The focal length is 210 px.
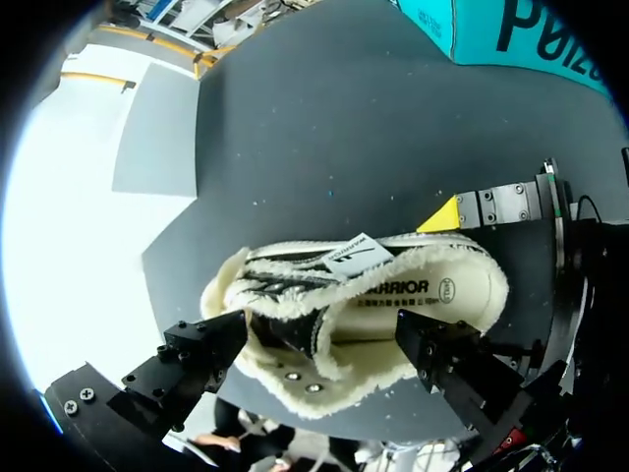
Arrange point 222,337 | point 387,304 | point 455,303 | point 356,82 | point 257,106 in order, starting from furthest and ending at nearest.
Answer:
point 257,106 > point 356,82 > point 387,304 > point 455,303 > point 222,337

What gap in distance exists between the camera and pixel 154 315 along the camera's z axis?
0.430 metres

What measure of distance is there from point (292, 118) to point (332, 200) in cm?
10.5

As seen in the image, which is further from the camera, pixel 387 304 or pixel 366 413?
pixel 366 413

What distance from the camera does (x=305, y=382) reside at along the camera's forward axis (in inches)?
4.04

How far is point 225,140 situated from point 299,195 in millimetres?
155

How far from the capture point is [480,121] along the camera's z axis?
0.115m

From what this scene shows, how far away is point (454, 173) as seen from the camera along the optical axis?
0.133m

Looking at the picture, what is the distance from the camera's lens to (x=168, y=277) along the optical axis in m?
0.342

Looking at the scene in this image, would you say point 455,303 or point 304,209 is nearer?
point 455,303

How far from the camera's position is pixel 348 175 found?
0.173 m

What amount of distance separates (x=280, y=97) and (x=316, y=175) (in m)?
0.119

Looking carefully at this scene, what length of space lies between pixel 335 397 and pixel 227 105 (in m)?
0.364

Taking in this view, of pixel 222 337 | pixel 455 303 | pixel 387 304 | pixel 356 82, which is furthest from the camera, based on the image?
pixel 356 82

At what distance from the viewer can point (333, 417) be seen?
0.190m

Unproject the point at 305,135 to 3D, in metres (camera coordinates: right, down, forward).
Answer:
(-0.015, -0.107, 0.189)

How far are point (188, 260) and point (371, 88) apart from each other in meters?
0.350

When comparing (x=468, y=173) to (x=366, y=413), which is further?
(x=366, y=413)

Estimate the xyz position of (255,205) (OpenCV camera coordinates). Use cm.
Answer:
(-7.2, -4.0, 22.1)

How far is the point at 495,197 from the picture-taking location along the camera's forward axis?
0.083 meters

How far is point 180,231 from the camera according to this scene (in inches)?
11.91

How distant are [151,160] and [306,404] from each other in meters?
0.323

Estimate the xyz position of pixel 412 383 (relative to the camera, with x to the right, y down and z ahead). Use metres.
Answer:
(0.088, 0.136, 0.151)
